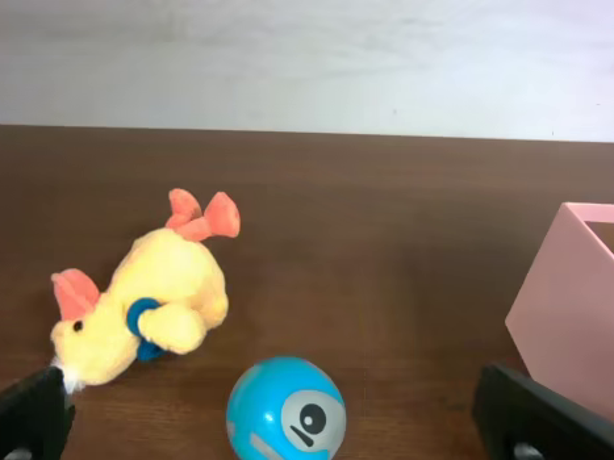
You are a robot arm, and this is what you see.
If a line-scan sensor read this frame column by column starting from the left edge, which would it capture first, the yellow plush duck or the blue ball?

The yellow plush duck.

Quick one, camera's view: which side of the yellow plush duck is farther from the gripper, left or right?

Left.

